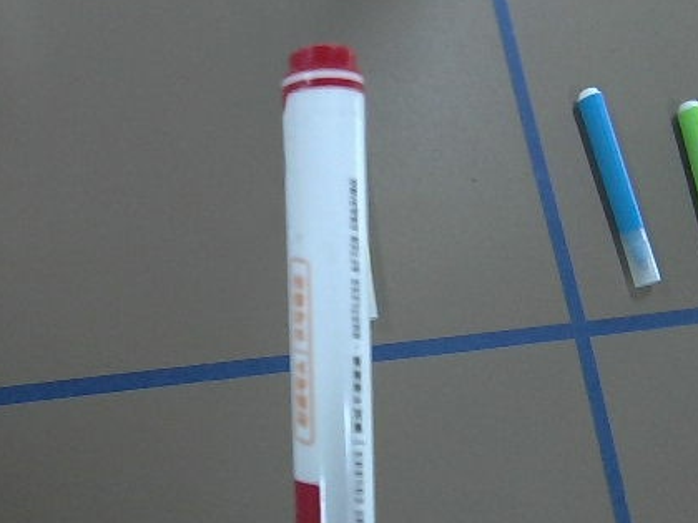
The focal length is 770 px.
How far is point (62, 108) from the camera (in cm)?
48.0
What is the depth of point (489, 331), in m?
0.481
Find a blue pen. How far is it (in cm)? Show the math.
Position in the image: (590, 102)
Edges: (587, 88), (648, 285)
Apparent span = sqrt((648 - 587)^2 + (285 - 88)^2) = 206 px
Actual span ≈ 13.6 cm
Distance from the camera = focal length * actual span / apparent span = 770 * 13.6 / 206 = 50.8 cm
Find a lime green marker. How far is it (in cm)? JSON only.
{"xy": [690, 112], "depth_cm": 51.2}
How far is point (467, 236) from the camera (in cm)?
49.4
